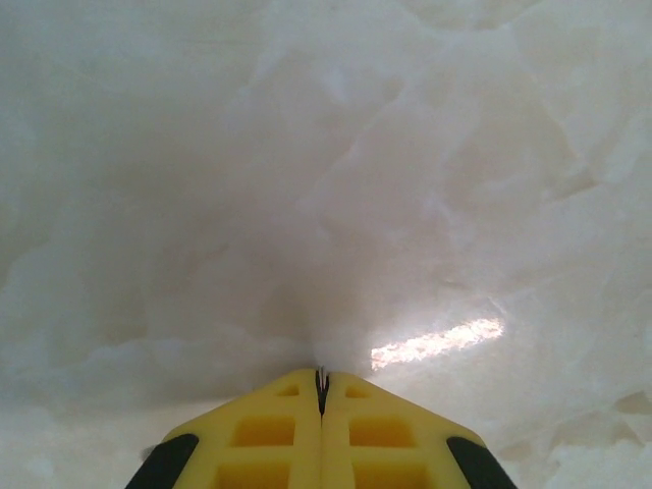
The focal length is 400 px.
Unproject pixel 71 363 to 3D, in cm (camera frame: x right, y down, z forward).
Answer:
(-5.7, 2.6, 9.1)

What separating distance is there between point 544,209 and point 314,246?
2.17 inches

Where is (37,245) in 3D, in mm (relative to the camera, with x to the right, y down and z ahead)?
(-59, -1, 83)

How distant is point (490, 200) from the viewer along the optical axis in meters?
0.09

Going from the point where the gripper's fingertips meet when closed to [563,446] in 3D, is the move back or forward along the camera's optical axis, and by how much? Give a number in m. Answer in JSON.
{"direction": "forward", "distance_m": 0.021}

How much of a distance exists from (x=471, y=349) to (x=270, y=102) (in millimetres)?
77

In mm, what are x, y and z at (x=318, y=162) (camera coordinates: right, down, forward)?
(0, -18, 85)

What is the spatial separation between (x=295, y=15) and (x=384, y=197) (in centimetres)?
4.0

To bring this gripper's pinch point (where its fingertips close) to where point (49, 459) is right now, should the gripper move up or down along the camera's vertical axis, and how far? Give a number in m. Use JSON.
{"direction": "down", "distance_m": 0.018}

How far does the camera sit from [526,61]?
0.08m

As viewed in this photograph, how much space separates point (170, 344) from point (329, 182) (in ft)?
0.17

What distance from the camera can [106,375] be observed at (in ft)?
0.30

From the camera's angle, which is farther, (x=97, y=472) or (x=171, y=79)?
(x=97, y=472)

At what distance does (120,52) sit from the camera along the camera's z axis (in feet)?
0.25

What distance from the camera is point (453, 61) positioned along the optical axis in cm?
8.3

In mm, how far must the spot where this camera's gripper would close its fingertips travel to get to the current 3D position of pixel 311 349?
10

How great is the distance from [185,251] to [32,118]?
0.04 m

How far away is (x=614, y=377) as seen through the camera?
0.362ft

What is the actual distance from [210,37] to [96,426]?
9.2 centimetres

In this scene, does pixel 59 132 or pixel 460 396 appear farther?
pixel 460 396

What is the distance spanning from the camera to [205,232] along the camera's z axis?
3.40 inches

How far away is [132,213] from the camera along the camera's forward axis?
8.4cm

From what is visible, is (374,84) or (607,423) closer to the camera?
(374,84)

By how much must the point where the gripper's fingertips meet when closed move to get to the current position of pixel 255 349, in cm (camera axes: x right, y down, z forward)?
(-1.6, -1.0, 0.2)

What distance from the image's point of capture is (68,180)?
8.0cm
